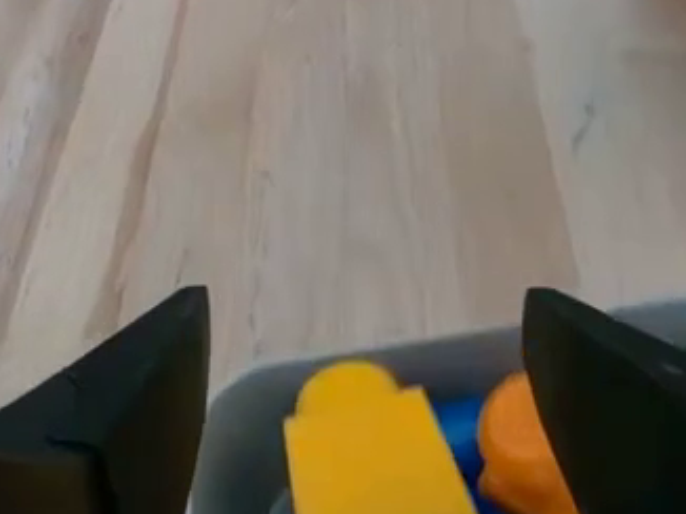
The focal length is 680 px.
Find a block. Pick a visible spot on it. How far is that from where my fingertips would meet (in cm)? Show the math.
Where the fingertips would meet: at (371, 316), depth: about 10.9 cm
Block: at (384, 510), depth: about 12.5 cm
Ahead = object depth - fingertip depth = 12.5 - 10.9 = 1.6 cm
Right of the fingertips: about 0.4 cm
Down from the fingertips: about 3.9 cm
Straight-line distance = sqrt(ahead^2 + right^2 + down^2) = sqrt(1.6^2 + 0.4^2 + 3.9^2) = 4.2 cm
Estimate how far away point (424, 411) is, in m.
0.145
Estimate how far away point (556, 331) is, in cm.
9.3
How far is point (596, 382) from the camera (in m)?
0.083
